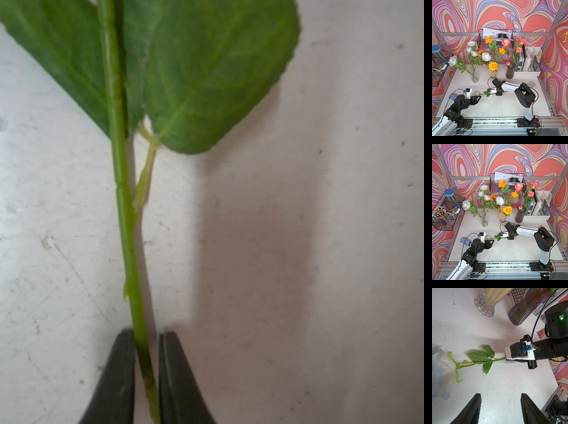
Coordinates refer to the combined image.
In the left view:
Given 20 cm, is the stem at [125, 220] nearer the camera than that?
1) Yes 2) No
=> 1
